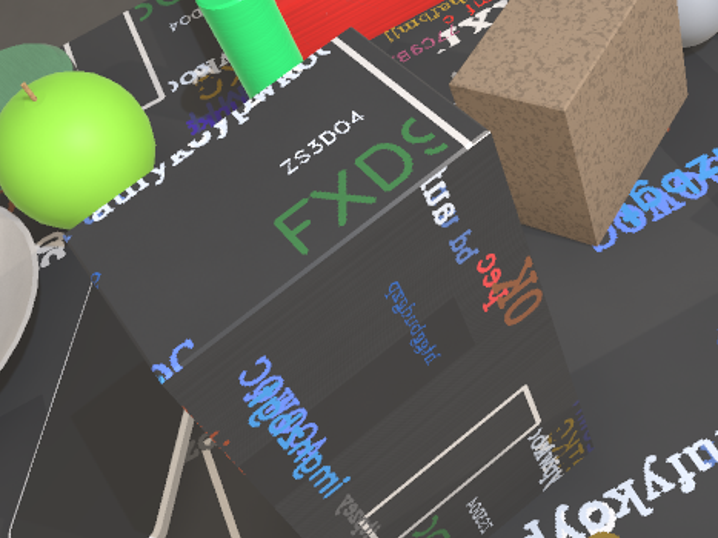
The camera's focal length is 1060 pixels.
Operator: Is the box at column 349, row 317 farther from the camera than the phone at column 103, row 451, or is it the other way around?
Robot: the phone
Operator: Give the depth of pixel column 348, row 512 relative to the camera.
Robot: ~31.5cm
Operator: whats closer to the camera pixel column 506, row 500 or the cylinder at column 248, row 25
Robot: pixel column 506, row 500
